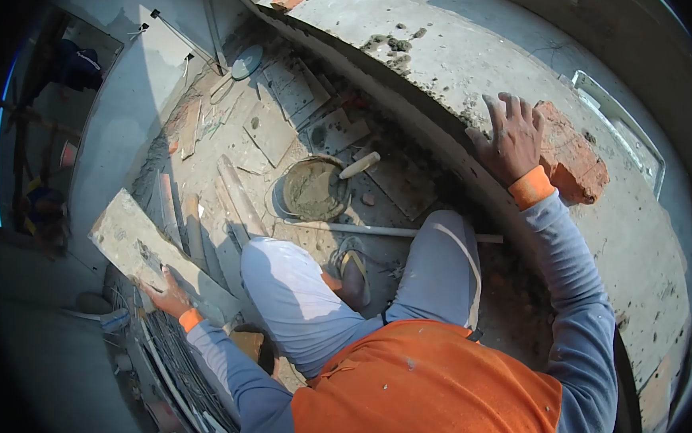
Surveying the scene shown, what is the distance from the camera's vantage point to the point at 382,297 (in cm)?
82.7

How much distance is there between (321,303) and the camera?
46.9 centimetres

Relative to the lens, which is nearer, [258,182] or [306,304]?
[306,304]

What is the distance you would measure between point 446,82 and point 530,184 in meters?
0.290

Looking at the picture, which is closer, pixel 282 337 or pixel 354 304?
pixel 282 337

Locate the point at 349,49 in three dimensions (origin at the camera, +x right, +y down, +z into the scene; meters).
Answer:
(0.003, -0.481, 0.587)

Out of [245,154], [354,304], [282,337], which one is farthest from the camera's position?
[245,154]

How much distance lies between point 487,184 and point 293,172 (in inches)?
25.45

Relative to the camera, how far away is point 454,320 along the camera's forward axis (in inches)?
17.80

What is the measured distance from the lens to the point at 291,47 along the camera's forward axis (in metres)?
1.150

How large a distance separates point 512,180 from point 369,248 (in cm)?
61.5

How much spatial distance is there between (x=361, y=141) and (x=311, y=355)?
2.477 ft

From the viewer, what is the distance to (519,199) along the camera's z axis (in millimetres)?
282

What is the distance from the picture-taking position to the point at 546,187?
255 mm

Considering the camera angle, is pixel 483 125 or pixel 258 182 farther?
pixel 258 182

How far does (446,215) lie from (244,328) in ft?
2.459

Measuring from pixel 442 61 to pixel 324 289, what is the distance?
0.565m

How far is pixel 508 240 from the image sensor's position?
0.635m

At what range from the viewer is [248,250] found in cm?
45.6

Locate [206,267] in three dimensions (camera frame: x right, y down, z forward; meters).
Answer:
(-0.755, 0.272, 1.144)

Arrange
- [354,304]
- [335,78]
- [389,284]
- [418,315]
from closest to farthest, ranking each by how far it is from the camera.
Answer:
[418,315] < [354,304] < [389,284] < [335,78]

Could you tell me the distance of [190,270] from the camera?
485mm

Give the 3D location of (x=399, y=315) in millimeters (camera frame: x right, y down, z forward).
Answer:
(116, 218, 499)
